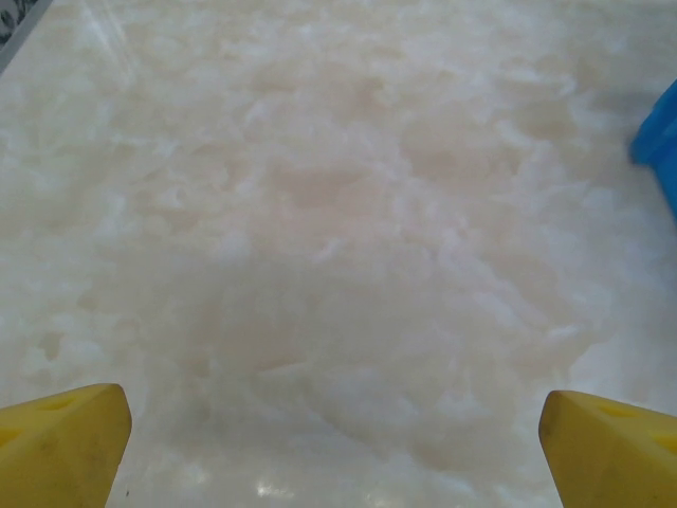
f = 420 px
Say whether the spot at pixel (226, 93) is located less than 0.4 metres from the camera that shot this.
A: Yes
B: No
A
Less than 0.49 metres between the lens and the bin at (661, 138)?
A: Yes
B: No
A
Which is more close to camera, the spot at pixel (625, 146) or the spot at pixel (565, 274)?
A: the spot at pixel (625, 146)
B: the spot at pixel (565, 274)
B
